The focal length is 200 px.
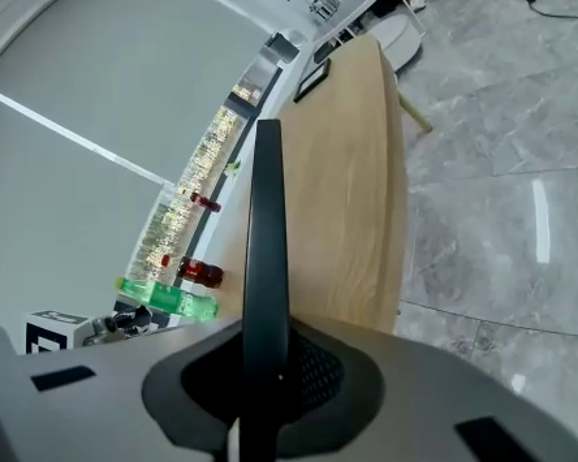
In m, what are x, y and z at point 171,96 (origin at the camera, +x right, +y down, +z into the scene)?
(-0.796, -0.913, 1.026)

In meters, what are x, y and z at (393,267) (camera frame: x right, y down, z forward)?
(0.123, 0.044, 0.220)

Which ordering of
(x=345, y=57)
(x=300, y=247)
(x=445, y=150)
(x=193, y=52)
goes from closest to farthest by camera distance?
(x=300, y=247) < (x=345, y=57) < (x=445, y=150) < (x=193, y=52)

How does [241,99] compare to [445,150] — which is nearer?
[445,150]

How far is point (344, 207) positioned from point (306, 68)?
1819 millimetres

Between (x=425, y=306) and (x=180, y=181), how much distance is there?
1385mm

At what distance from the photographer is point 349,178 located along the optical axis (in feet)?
0.97

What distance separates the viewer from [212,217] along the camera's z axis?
1.24 m

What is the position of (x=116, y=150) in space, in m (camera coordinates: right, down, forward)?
(-1.049, -0.478, 0.881)

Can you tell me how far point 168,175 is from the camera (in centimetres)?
108.3

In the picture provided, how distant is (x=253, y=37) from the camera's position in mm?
1323

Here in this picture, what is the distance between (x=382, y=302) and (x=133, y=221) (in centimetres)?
131.2

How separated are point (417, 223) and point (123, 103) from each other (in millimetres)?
1706

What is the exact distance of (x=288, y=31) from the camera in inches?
54.41

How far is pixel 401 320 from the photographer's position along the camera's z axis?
54.0cm

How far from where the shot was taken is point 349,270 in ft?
0.79

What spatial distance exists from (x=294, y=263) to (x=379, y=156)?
0.21 meters

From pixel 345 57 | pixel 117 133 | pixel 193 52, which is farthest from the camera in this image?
pixel 193 52

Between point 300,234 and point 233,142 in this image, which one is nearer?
point 300,234

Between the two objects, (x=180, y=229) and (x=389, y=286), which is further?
(x=180, y=229)

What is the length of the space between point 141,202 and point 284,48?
1.80 meters

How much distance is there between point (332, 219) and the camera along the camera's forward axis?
29.4 cm

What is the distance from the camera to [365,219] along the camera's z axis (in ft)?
0.81
